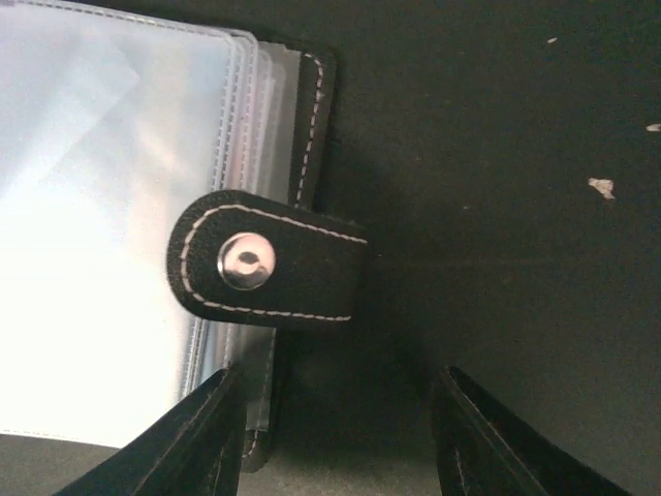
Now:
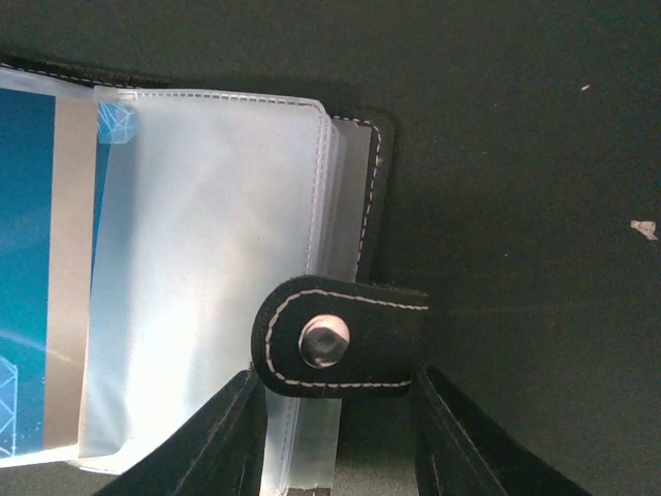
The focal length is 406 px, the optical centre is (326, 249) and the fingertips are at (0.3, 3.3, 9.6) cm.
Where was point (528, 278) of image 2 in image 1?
[484, 230]
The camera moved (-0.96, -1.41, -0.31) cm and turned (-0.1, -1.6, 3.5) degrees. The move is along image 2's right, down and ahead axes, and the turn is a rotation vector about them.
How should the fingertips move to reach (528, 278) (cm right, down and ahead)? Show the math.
In image 1: (484, 230)
Lens distortion: small
With the camera's turn undone = (484, 230) rotated by (0.1, 1.6, -3.5) degrees = (496, 219)
Shift in y = 219 - 278 = -59 px
Pixels from centre = 219 - 249 = -30 px
Depth = (focal length * move down - pixels from centre * move ahead) / shift = (406 * (-1.41) - (-30) * (-0.31)) / (-59) = (-572.46 - 9.3) / (-59) = -581.76 / (-59) = 9.9 cm
Right of the camera = (x - centre x) * depth / focal length = (528 - 326) * 9.9 / 406 = 4.9 cm
Down from the camera = (y - centre y) * depth / focal length = (278 - 249) * 9.9 / 406 = 0.7 cm
From the fingertips = (right, down, depth) - fingertips = (4.9, 0.7, 9.9) - (0.3, 3.3, 9.6) = (4.6, -2.6, 0.3) cm
If I closed now, would that point be between the fingertips? no
